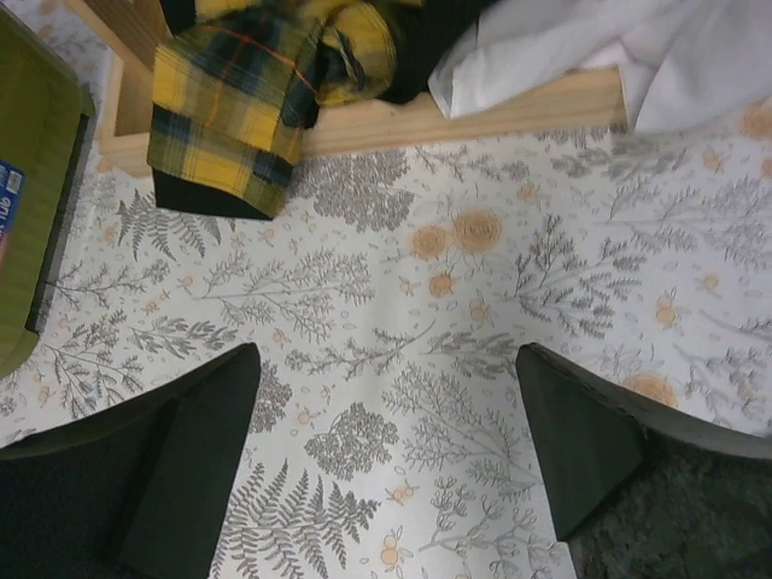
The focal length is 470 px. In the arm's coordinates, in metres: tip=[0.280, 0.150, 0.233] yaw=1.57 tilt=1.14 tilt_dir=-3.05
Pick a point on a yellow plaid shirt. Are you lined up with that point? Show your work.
Yellow plaid shirt: at (239, 81)
Spot straight below the gripper: (450, 394)
Offset right in the picture ≈ -0.141 m
Offset up in the picture ≈ 0.225 m
Picture right, in the arm's axes = (cos(yaw), sin(yaw)) = (cos(1.57), sin(1.57)) = (0.001, 1.000)
Picture up, in the arm's axes = (-sin(yaw), cos(yaw)) = (-1.000, 0.001)
Move = offset right × picture right + offset up × picture up = -0.141 × (0.001, 1.000) + 0.225 × (-1.000, 0.001) = (-0.225, -0.141) m
Goal = tip + move = (0.280, 0.150) + (-0.225, -0.141) = (0.055, 0.009) m
Length of the move = √((-0.225)² + (-0.141)²) = 0.266 m
Lined up (within 0.02 m)? 0.266 ≥ 0.02, so no
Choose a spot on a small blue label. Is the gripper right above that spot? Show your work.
Small blue label: at (12, 175)
Spot straight below the gripper: (450, 394)
Offset right in the picture ≈ -0.366 m
Offset up in the picture ≈ 0.184 m
Picture right, in the arm's axes = (cos(yaw), sin(yaw)) = (cos(1.57), sin(1.57)) = (0.001, 1.000)
Picture up, in the arm's axes = (-sin(yaw), cos(yaw)) = (-1.000, 0.001)
Move = offset right × picture right + offset up × picture up = -0.366 × (0.001, 1.000) + 0.184 × (-1.000, 0.001) = (-0.184, -0.366) m
Goal = tip + move = (0.280, 0.150) + (-0.184, -0.366) = (0.096, -0.216) m
Length of the move = √((-0.184)² + (-0.366)²) = 0.410 m
Lined up (within 0.02 m)? 0.410 ≥ 0.02, so no
